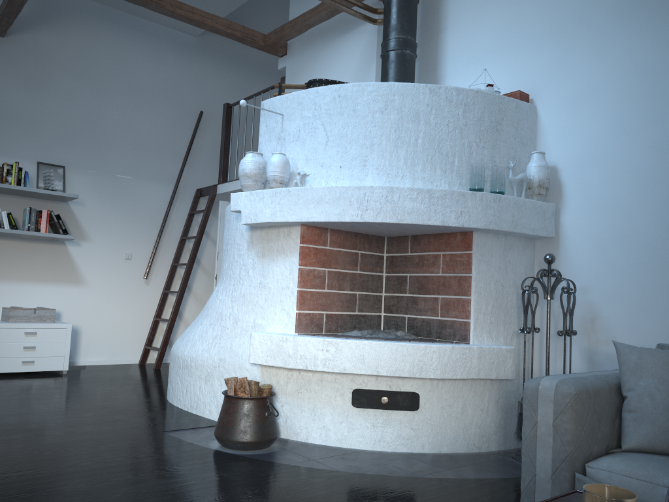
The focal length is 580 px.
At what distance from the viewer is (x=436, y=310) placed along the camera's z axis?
3.85 metres

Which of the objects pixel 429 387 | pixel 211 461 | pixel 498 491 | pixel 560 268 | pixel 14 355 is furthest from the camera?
pixel 14 355

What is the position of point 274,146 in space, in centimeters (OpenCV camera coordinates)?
(-42, -73, 407)

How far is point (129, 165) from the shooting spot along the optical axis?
23.0ft

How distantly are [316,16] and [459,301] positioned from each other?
3163 millimetres

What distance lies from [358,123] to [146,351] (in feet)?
14.8

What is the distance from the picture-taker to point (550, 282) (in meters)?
3.50

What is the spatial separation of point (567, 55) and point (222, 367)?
3188 mm

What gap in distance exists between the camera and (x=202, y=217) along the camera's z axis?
7.05 metres

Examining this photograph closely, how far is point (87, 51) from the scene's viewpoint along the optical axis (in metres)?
6.75

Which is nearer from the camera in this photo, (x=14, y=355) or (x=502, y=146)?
(x=502, y=146)

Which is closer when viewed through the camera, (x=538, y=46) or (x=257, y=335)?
(x=257, y=335)

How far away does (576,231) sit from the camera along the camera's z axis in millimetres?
3736

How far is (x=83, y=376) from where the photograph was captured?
5.81m

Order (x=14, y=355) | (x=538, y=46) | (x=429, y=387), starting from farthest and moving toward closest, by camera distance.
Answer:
(x=14, y=355) > (x=538, y=46) > (x=429, y=387)

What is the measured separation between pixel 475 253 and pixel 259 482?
6.20 feet

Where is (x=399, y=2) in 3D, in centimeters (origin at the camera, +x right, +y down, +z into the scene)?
(51, -195, 454)

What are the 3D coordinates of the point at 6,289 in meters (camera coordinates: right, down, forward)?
(-3.47, 0.40, 6.14)

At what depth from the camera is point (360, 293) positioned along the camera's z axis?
4.09 m

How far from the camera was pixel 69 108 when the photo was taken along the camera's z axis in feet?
21.7

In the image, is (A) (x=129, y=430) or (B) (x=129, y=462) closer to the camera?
(B) (x=129, y=462)

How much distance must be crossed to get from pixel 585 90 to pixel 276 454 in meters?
2.99

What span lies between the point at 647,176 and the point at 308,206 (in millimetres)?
2036
